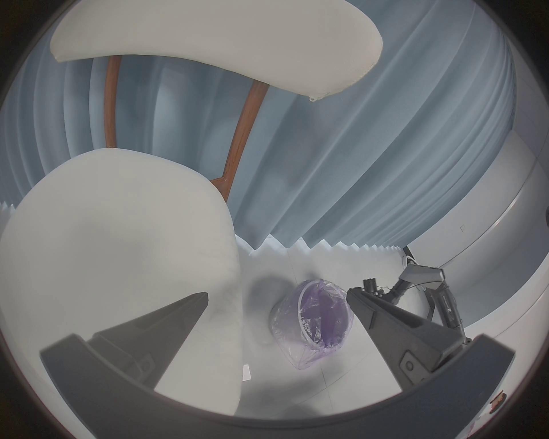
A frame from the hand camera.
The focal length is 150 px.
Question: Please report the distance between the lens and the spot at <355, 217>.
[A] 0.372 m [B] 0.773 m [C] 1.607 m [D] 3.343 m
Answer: [B] 0.773 m

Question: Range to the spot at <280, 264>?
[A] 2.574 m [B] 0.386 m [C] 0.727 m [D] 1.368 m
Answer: [C] 0.727 m

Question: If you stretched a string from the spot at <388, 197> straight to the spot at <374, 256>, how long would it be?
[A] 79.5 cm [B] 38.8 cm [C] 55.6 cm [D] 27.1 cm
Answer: [A] 79.5 cm

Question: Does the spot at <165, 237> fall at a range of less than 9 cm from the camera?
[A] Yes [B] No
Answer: [B] No

